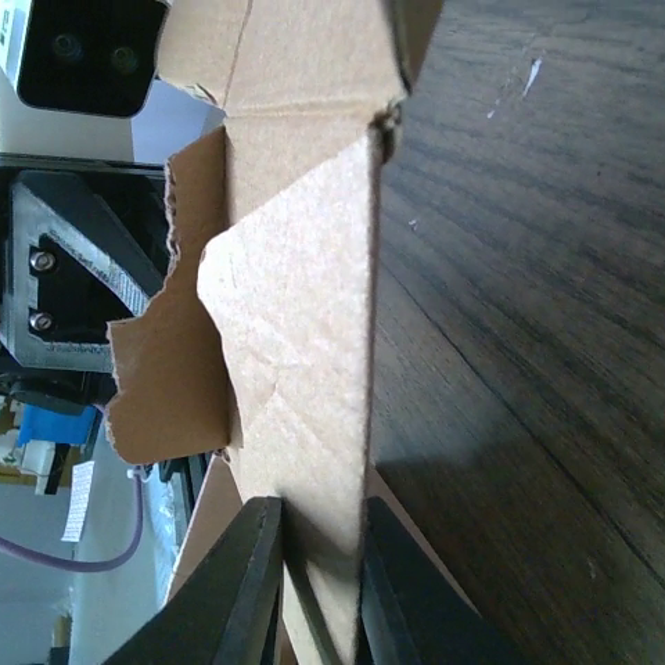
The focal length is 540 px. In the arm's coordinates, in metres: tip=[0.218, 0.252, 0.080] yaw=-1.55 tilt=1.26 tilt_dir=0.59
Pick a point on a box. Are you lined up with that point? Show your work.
Box: at (245, 359)
Spot straight below the gripper: (577, 551)
Offset right in the image ≈ 0.006 m (as if seen from straight overhead; perspective puts the point's pixel left of the landing spot)
Offset up in the image ≈ 0.027 m
Image right, in the arm's axes = (cos(yaw), sin(yaw)) = (cos(-1.55), sin(-1.55)) = (0.021, -1.000)
Image up, in the arm's axes = (-sin(yaw), cos(yaw)) = (1.000, 0.021)
Move = offset right × image right + offset up × image up = 0.006 × (0.021, -1.000) + 0.027 × (1.000, 0.021) = (0.027, -0.005) m
Goal = tip + move = (0.218, 0.252) + (0.027, -0.005) = (0.245, 0.247) m
Length of the move = √(0.027² + (-0.005)²) = 0.027 m
Lined up (within 0.02 m)? 0.027 ≥ 0.02, so no
